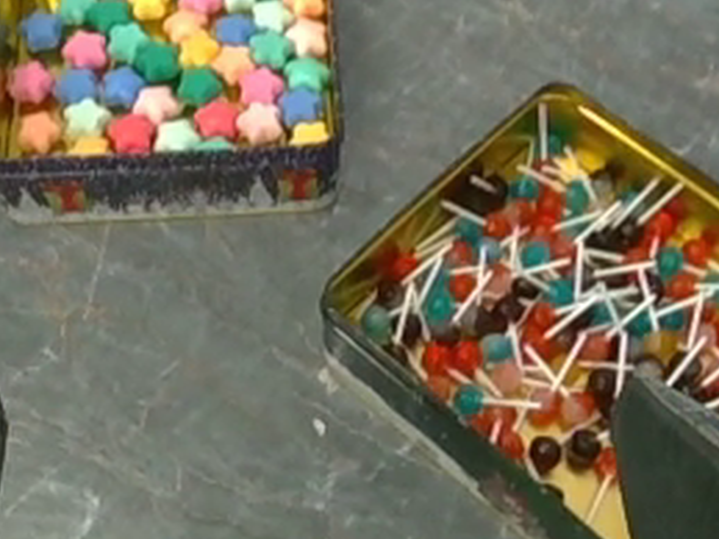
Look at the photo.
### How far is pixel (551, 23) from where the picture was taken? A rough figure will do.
About 24 in from the camera.

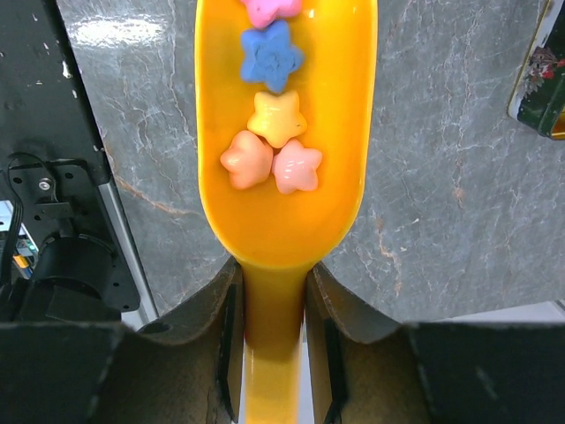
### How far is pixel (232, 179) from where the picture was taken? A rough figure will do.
About 5 in from the camera.

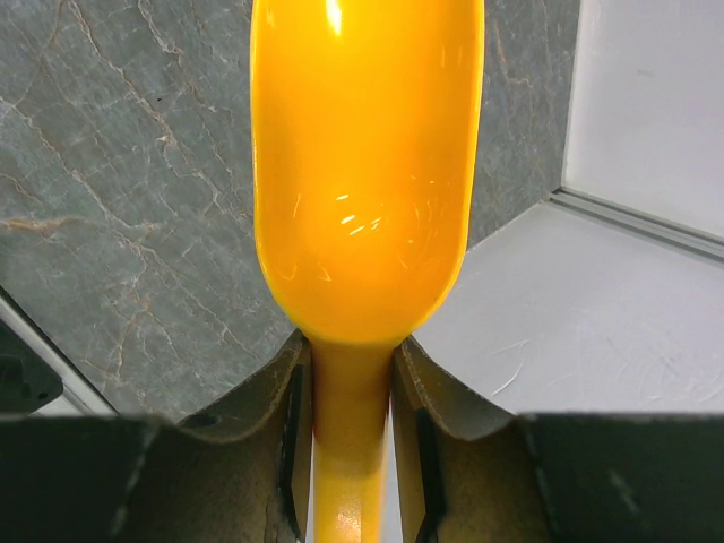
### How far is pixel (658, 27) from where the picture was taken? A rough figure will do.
About 21 in from the camera.

